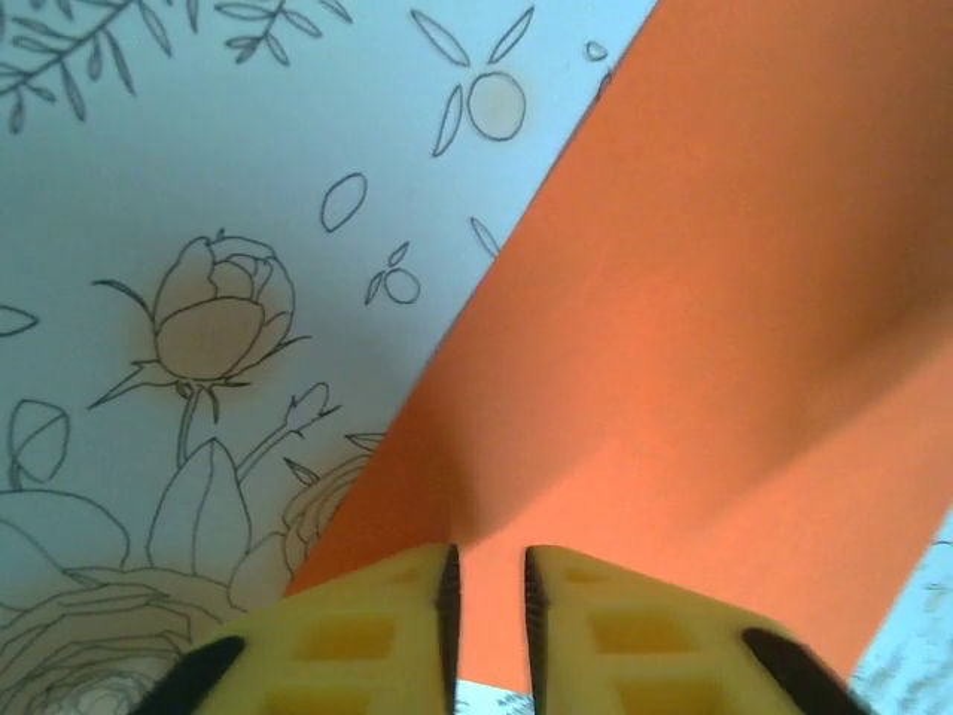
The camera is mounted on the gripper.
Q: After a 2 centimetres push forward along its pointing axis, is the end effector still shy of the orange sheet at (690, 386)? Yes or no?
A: Yes.
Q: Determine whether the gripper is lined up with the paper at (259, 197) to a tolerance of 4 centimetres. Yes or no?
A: No.
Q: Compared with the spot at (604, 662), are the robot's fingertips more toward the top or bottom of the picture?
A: Top.
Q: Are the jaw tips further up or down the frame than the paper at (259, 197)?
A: Down.
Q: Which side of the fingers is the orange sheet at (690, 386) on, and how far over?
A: 4.0 centimetres to the right.
